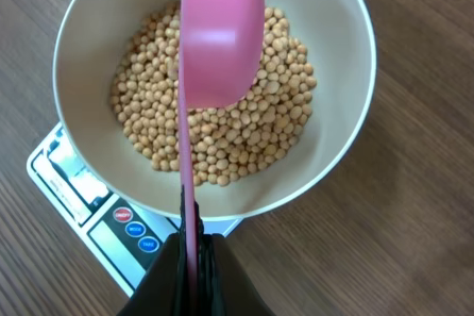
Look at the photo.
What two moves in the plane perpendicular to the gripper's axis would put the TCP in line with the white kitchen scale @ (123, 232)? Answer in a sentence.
The gripper should go 5.4 centimeters to the left and 10.5 centimeters down.
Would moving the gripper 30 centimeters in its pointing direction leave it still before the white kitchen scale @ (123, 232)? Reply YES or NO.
NO.
